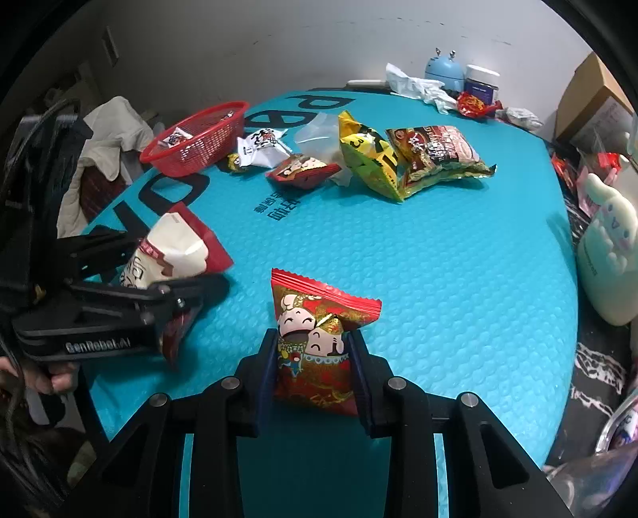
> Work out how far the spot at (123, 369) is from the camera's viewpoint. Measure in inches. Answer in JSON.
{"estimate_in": 5.3}
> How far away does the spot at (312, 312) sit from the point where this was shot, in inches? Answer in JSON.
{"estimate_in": 3.8}
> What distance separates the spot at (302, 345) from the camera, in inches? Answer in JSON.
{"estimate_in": 3.6}
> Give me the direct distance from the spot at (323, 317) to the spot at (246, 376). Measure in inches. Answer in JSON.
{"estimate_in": 1.5}
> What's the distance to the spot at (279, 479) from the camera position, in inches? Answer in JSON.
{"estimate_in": 3.5}
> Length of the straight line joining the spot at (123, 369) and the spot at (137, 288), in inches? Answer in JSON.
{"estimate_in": 3.5}
